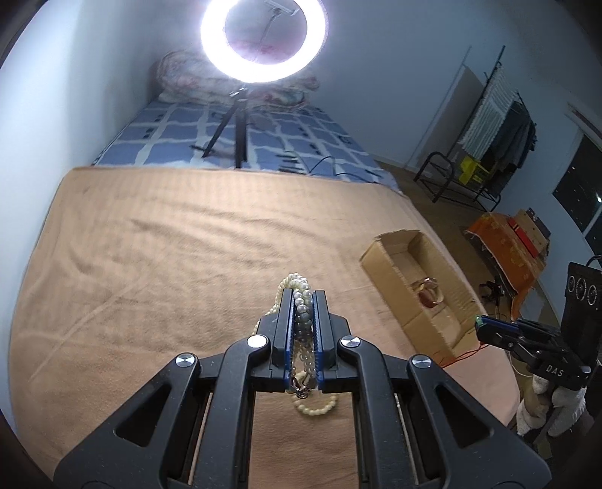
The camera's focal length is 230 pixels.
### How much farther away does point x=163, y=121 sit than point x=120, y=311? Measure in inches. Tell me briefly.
By about 16.6 inches.

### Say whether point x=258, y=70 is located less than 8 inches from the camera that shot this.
no

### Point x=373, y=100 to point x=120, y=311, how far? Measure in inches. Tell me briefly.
Around 76.3 inches, point to point.

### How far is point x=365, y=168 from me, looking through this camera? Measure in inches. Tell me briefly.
About 32.7 inches.

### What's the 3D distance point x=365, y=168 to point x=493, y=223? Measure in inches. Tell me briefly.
Around 51.8 inches.

